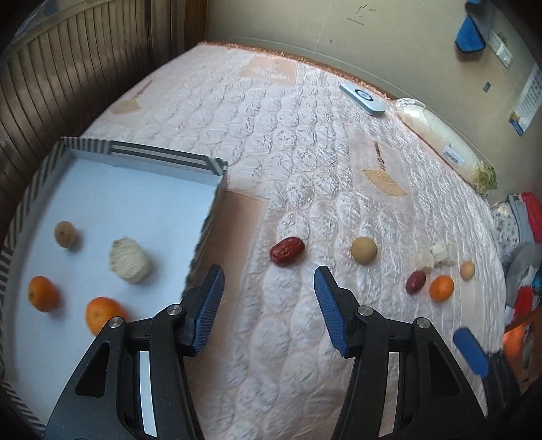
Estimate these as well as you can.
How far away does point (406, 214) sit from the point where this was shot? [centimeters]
Roughly 22.5 centimeters.

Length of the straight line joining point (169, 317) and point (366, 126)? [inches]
Roughly 14.3 inches.

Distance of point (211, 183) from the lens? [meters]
Roughly 0.183 meters.

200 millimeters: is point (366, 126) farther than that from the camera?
Yes.

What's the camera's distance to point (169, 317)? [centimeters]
Roughly 6.9 centimeters.

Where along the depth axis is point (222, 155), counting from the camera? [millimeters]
Roughly 207 millimeters.

